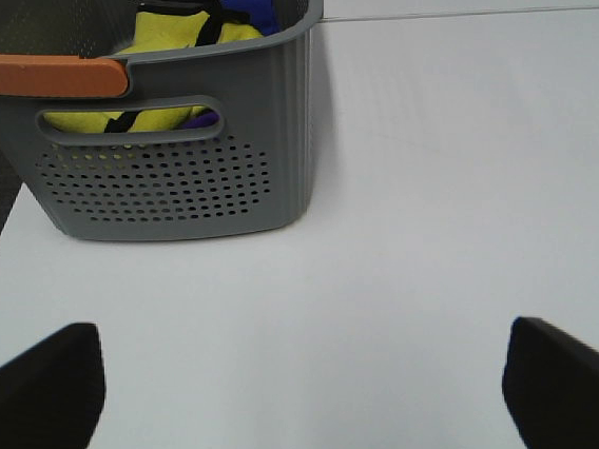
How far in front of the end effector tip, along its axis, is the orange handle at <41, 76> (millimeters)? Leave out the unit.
187
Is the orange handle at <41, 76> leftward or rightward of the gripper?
left
